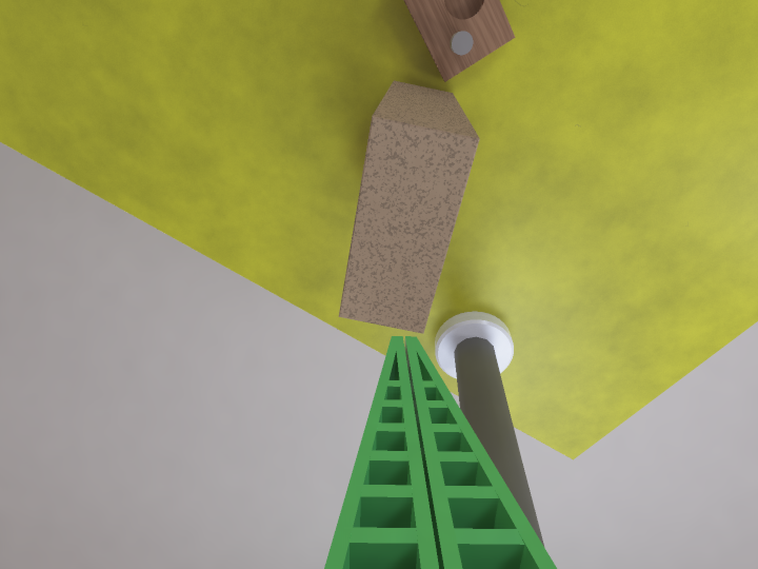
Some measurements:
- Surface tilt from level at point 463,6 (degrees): 0
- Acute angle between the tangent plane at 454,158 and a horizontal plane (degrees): 0
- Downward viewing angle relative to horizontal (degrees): 61
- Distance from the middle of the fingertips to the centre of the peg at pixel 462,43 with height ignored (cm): 9
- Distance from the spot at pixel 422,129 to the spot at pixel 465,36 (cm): 17
